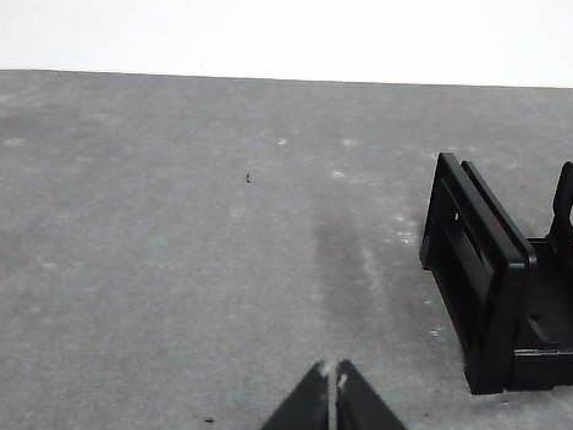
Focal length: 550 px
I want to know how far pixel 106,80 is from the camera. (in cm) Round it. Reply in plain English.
Looks like 70 centimetres.
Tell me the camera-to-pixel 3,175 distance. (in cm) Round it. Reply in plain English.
It's 47 centimetres away.
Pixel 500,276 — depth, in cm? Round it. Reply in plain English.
Somewhere near 24 centimetres.
